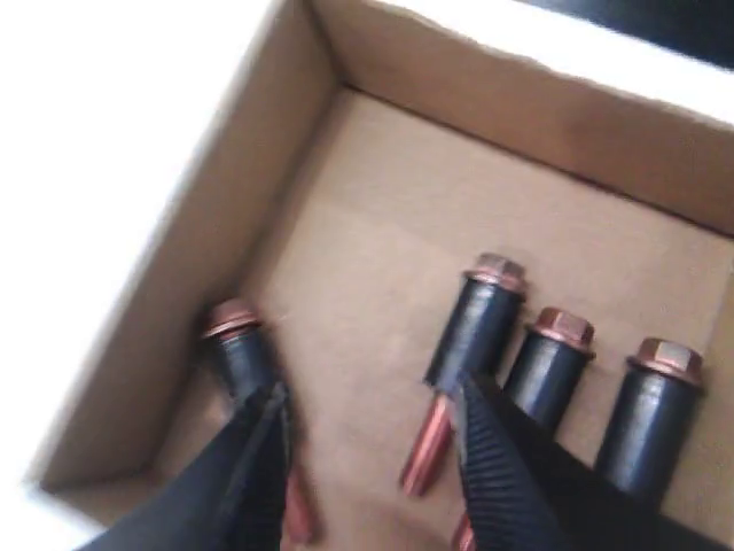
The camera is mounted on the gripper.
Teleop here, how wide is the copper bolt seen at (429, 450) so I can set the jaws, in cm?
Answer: 1.1 centimetres
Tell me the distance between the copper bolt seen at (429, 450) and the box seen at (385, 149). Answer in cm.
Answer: 12.0 centimetres
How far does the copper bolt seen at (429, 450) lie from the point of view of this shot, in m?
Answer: 0.195 metres
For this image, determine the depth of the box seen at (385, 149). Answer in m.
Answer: 0.236 metres
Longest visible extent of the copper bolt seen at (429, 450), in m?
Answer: 0.034 metres
